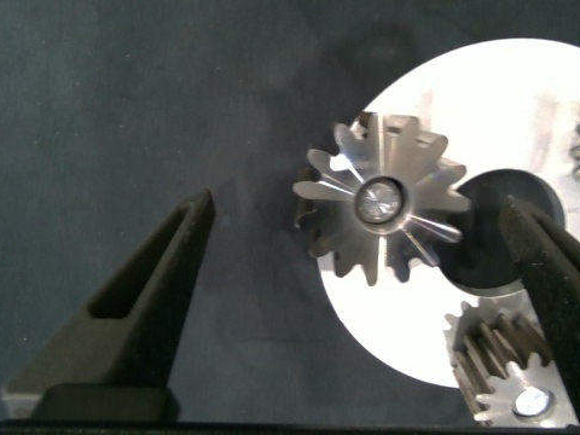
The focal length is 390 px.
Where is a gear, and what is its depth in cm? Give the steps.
Pixel: (382, 197)
Endpoints: (372, 114), (388, 264)
Apparent size = √((388 − 372)² + (264 − 114)²) = 151 px
Physical size ≈ 4.2 cm
Depth = focal length × physical size / apparent size = 390 × 4.2 / 151 = 10.8 cm
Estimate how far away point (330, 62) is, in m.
0.14
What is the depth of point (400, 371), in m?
0.17
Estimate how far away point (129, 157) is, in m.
0.15
